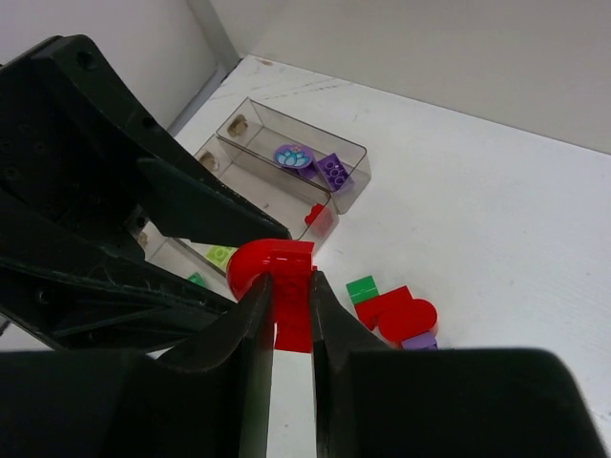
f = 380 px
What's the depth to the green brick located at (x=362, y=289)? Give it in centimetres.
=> About 42 cm
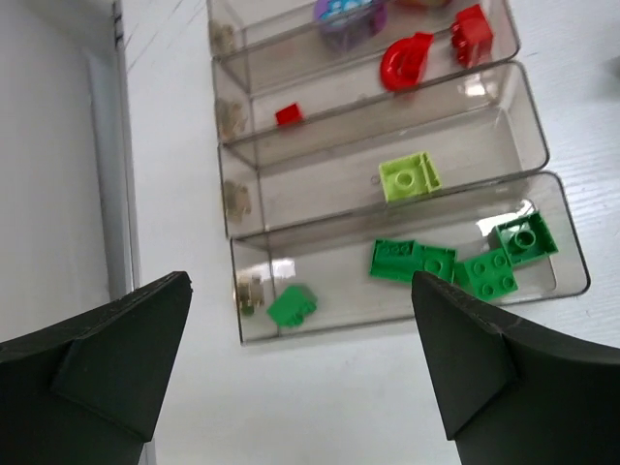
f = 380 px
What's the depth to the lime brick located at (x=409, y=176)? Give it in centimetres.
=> About 27 cm
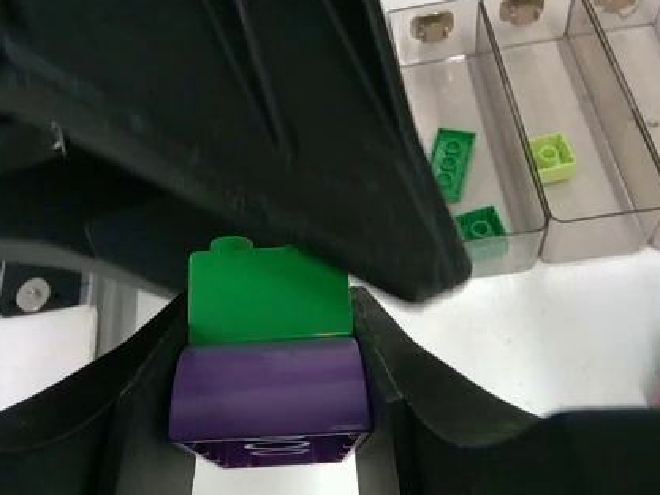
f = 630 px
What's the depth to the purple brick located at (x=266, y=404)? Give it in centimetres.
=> About 10 cm
